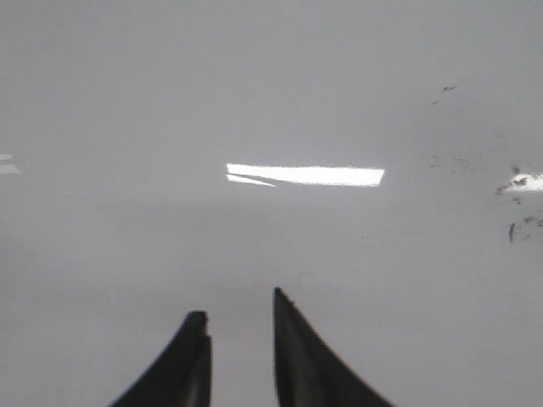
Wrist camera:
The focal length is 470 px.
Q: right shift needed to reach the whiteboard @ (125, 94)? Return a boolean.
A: False
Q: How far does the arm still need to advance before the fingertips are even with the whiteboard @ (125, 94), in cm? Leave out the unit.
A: 28.3
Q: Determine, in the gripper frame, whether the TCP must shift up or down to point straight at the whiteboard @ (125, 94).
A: up
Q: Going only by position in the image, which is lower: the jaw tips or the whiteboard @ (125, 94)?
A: The jaw tips
